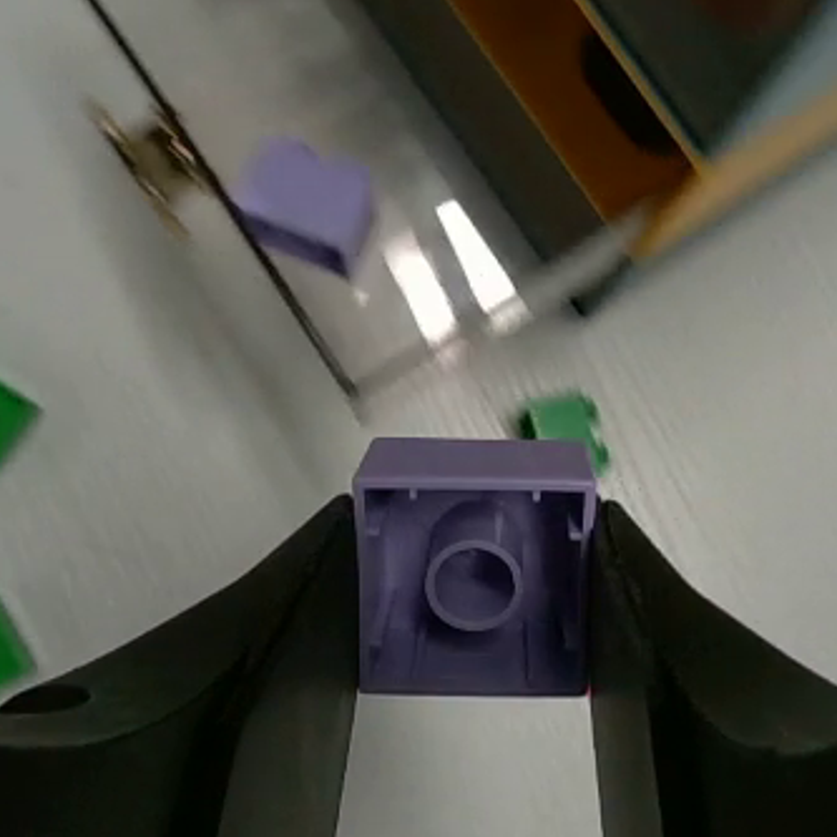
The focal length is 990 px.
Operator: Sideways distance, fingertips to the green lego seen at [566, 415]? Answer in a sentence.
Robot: Seen from the wrist camera, the green lego seen at [566, 415] is offset from the fingertips by 2.1cm to the right.
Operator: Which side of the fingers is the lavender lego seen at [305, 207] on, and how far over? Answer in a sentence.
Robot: The off-center distance of the lavender lego seen at [305, 207] from the gripper centerline is 4.9cm to the left.
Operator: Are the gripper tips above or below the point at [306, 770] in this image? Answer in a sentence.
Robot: In the image, the gripper tips are above the point at [306, 770].
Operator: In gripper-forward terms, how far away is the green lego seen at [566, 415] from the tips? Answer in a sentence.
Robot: To be level with the green lego seen at [566, 415], the gripper must still advance 13.2cm.
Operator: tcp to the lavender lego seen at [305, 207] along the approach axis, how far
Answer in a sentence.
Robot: Depth-wise, along the approach, the lavender lego seen at [305, 207] lies in front of the fingers by 11.5cm.
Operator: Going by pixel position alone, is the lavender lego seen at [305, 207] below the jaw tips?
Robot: No.
